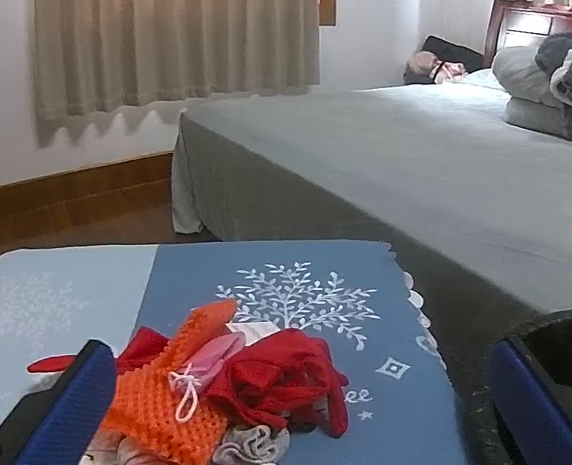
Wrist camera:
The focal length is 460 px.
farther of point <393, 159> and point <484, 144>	point <484, 144>
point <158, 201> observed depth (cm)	226
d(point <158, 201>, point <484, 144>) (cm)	157
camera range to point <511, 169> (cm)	110
